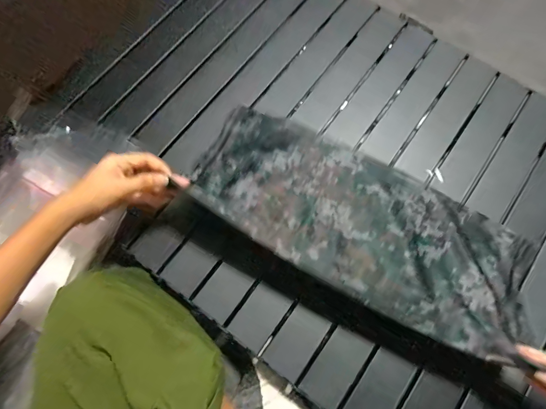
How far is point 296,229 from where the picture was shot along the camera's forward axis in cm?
43.7

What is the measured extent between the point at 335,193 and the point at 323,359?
21.8 cm

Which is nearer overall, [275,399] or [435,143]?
[275,399]

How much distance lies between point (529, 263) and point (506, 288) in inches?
2.94

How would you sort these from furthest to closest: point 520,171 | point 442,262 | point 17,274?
1. point 520,171
2. point 442,262
3. point 17,274

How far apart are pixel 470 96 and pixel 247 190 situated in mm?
403

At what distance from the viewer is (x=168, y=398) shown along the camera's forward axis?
382 mm

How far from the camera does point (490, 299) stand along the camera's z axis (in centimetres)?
41.4

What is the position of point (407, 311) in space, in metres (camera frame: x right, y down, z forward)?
(0.149, 0.119, 0.379)

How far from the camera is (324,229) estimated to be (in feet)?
1.463

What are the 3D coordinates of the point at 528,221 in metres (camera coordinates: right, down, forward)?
(0.369, 0.024, 0.492)

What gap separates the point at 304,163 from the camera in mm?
473

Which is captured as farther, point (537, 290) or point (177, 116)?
point (177, 116)

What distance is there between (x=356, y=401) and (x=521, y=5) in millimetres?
1784

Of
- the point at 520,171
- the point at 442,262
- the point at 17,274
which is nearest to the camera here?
the point at 17,274

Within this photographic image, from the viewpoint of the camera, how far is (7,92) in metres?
0.483

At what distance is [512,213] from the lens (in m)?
0.497

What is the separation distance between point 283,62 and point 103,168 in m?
0.346

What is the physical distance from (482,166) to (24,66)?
0.684 meters

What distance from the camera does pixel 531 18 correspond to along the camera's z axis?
1.444m

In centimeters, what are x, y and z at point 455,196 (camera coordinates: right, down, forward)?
(26.9, -1.2, 50.3)

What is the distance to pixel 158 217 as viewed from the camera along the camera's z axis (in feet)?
1.606

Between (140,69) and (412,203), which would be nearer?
(412,203)
